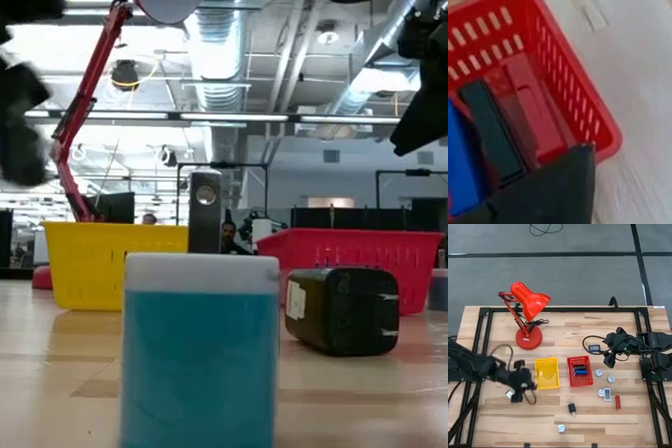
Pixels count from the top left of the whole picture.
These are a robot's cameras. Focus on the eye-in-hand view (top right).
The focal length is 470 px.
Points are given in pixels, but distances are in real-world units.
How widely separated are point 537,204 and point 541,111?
180 mm

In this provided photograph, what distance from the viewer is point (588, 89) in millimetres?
233

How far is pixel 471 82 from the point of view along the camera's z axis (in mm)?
267

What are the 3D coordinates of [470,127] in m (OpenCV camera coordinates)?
(-0.046, 0.008, 0.272)

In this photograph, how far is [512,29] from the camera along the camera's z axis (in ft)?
0.94

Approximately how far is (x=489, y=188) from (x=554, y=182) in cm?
17.8

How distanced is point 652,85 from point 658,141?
3.7cm

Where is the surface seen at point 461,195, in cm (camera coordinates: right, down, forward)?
(-4.5, 4.0, 24.4)

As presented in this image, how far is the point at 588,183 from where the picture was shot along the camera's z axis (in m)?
0.10

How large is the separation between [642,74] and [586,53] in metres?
0.04

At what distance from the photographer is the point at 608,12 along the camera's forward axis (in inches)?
12.43

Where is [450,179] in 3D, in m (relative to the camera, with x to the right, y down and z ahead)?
(-0.051, 0.032, 0.248)

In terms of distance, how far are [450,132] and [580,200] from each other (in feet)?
0.56

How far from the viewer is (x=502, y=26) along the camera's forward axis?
0.928ft

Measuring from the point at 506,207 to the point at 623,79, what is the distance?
22.6cm

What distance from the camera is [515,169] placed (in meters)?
0.25

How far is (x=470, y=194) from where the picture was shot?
0.24 metres

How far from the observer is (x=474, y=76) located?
1.004 ft
